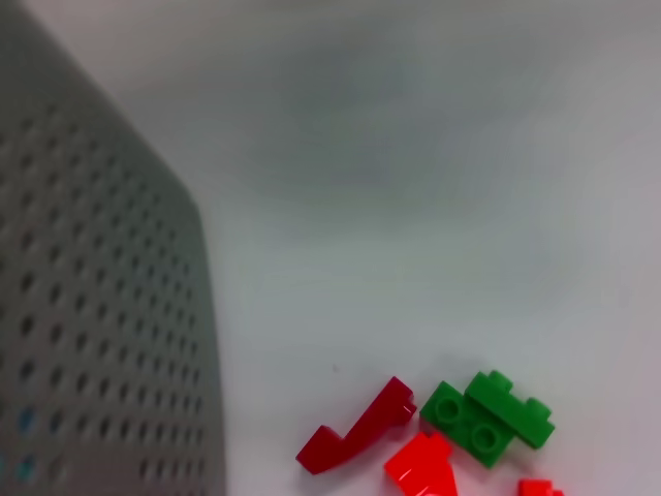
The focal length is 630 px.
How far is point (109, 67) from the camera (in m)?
0.323
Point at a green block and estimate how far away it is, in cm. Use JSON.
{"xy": [527, 419], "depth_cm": 22.1}
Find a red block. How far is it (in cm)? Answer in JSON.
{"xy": [326, 450], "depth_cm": 23.3}
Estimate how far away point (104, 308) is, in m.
0.171
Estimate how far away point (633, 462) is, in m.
0.225
